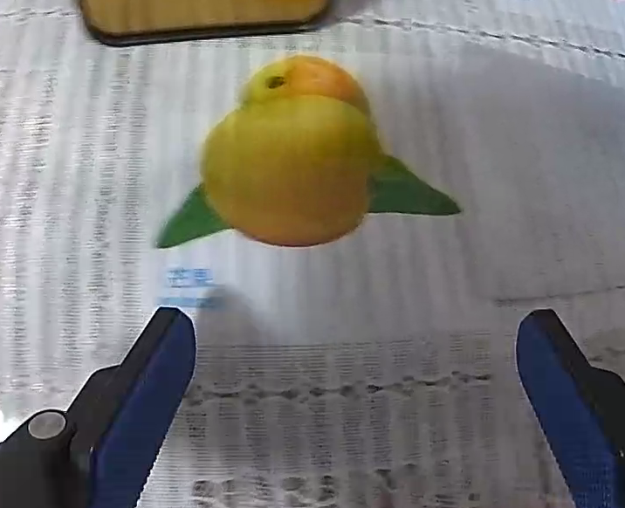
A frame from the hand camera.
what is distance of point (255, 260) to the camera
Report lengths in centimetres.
Approximately 14.6 cm.
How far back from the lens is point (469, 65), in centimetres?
Around 17.5 cm.
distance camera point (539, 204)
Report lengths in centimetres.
That's 16.3 cm.
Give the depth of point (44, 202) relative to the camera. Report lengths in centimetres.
About 14.2 cm.
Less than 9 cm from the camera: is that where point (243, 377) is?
No.
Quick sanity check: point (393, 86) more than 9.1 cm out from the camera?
Yes.
